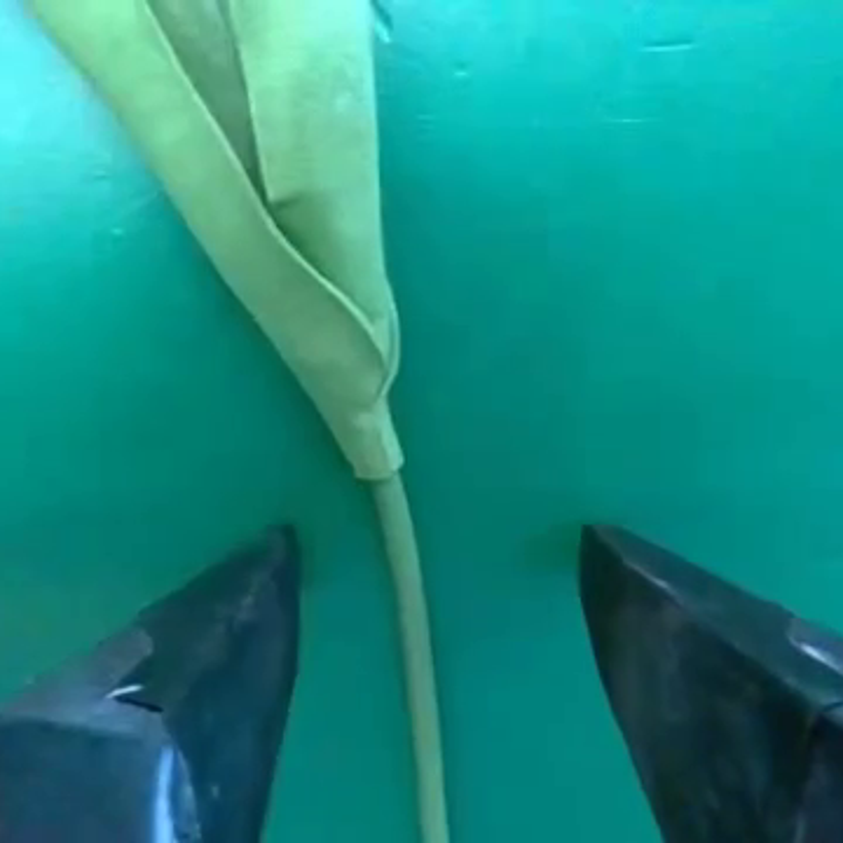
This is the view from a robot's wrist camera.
(1) Camera distance of the thin green stem near 408,645? In centimetres, please.
Solution: Roughly 11.0 centimeters.
(2) Say the move that gets the fingers lined up with the folded leaf near 291,211. In centimetres, please.
Solution: Left by 1.8 centimeters / up by 4.9 centimeters.
(3) How far should you strafe to line up with the thin green stem near 408,645? In centimetres, please.
Solution: Left by 0.4 centimeters.
